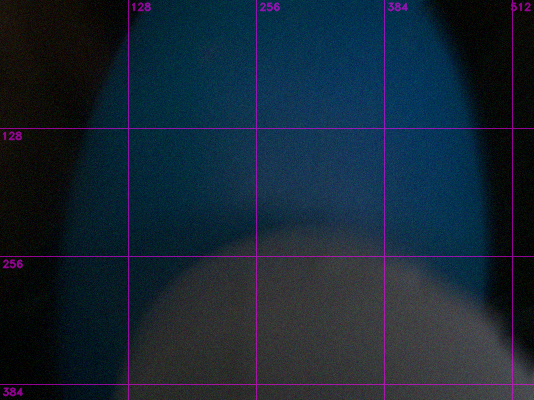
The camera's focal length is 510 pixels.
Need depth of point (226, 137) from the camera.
Maybe 2.9 inches.
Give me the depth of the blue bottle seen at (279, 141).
I'd estimate 2.9 inches.
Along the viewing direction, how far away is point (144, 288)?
Around 3.0 inches.
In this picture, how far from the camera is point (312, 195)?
2.9 inches from the camera.
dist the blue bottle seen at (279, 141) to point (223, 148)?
Somewhere around 0.3 inches.
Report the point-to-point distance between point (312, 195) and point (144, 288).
My estimate is 1.1 inches.
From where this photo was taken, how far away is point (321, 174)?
Somewhere near 3.0 inches.
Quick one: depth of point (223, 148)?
Its depth is about 2.9 inches.
